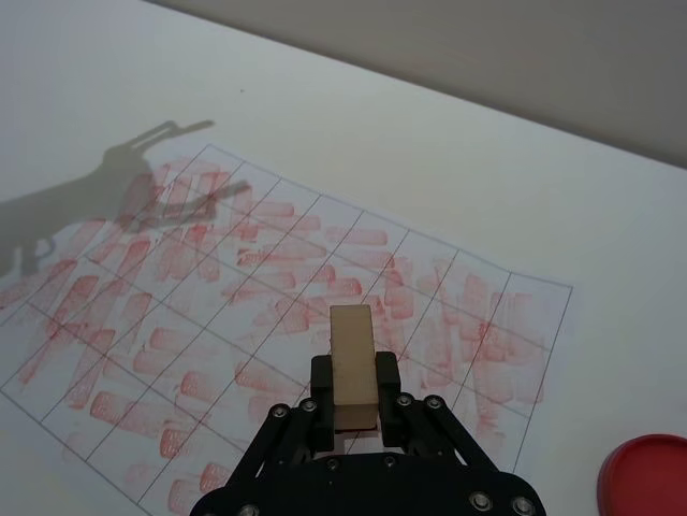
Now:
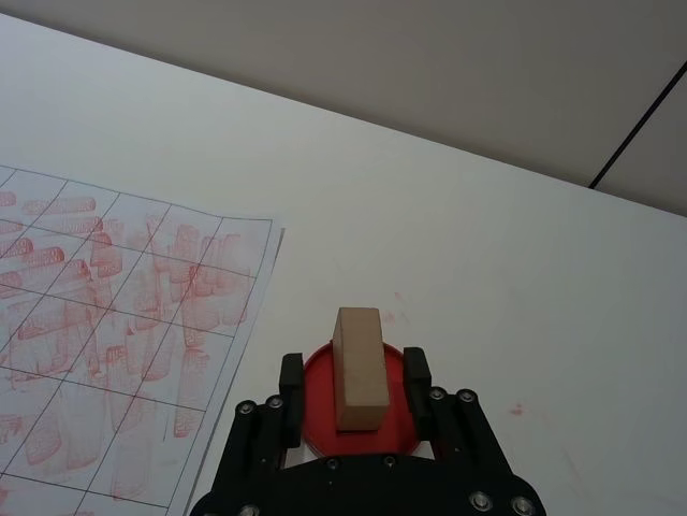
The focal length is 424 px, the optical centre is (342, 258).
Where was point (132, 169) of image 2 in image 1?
[420, 205]
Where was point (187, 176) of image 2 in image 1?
[473, 220]
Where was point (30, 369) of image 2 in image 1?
hidden
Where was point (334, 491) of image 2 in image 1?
on the gripper
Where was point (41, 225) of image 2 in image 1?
[341, 253]
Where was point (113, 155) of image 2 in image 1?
[402, 188]
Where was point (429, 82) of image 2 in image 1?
out of view
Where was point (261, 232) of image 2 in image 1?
[555, 298]
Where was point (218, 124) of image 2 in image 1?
[504, 164]
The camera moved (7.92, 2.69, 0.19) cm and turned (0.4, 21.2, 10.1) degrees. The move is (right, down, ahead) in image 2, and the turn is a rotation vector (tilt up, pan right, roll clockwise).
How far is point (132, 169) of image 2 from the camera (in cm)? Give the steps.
Match in image 1: (420, 205)
Lens distortion: small
Without the rotation = (420, 205) rotated by (-0.4, -21.2, -10.1) degrees = (252, 209)
Shift in x = 252 - 132 = 120 px
Pixels from centre = 252 - 342 = -90 px
Depth = (focal length * move right - pixels from centre * move ahead) / shift = (424 * 7.92 - (-90) * 0.19) / 120 = (3358.08 - (-17.1)) / 120 = 3375.18 / 120 = 28.1 cm
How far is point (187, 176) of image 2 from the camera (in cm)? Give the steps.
Match in image 1: (473, 220)
Lens distortion: small
Without the rotation = (473, 220) rotated by (-0.4, -21.2, -10.1) degrees = (305, 217)
Shift in x = 305 - 187 = 118 px
Pixels from centre = 305 - 342 = -37 px
Depth = (focal length * move right - pixels from centre * move ahead) / shift = (424 * 7.92 - (-37) * 0.19) / 118 = (3358.08 - (-7.03)) / 118 = 3365.11 / 118 = 28.5 cm
